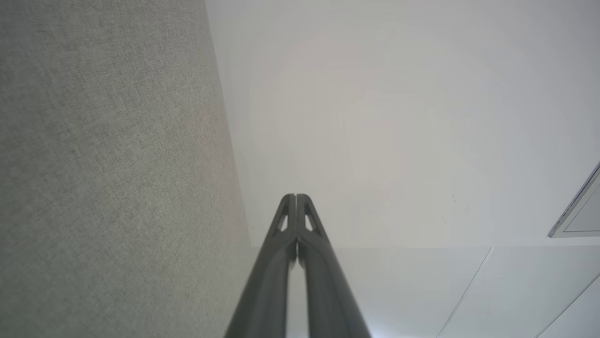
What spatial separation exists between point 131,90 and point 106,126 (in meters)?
0.04

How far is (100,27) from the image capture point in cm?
14.6

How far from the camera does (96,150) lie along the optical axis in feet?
0.47

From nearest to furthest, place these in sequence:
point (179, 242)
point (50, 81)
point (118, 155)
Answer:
point (50, 81), point (118, 155), point (179, 242)

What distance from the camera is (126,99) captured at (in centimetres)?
16.8

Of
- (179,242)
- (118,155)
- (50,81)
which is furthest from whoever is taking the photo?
(179,242)

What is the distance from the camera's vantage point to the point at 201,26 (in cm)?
30.6

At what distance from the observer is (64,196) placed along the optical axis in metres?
0.12

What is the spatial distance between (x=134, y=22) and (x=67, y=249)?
16.9 cm

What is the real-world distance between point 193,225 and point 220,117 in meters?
0.18

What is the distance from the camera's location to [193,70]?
0.902 feet

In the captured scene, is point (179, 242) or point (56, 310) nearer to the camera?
point (56, 310)

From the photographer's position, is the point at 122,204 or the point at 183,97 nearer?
the point at 122,204

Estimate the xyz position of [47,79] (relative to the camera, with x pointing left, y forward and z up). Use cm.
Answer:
(13.3, 11.4, 4.2)

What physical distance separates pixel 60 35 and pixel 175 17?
5.61 inches

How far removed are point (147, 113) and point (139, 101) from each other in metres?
0.01

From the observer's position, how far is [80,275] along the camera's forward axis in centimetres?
13.2

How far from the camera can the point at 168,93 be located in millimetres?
221

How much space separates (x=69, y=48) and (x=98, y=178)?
0.258 feet

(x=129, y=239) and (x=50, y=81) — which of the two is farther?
(x=129, y=239)

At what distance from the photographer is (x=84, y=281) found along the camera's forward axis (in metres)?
0.13

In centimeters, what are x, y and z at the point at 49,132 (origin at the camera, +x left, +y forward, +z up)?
(13.3, 11.6, 1.4)

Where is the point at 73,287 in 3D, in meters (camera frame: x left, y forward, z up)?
(0.135, 0.128, -0.077)
